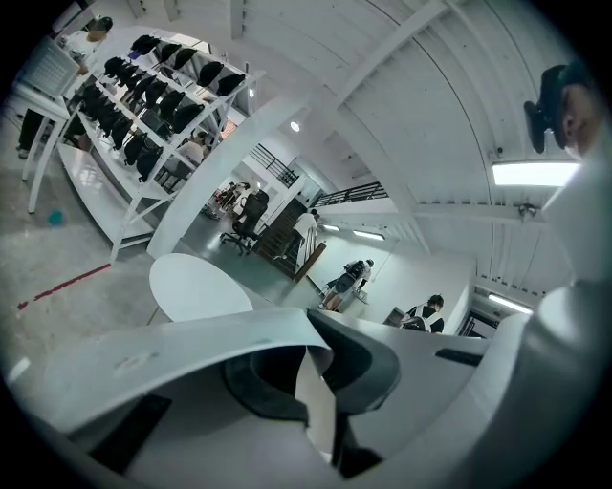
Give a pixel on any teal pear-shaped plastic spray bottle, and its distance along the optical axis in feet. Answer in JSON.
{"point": null, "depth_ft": null}

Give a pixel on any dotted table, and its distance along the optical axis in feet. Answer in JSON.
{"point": null, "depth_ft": null}

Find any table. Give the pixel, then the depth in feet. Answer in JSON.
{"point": [196, 285], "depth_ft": 1.7}

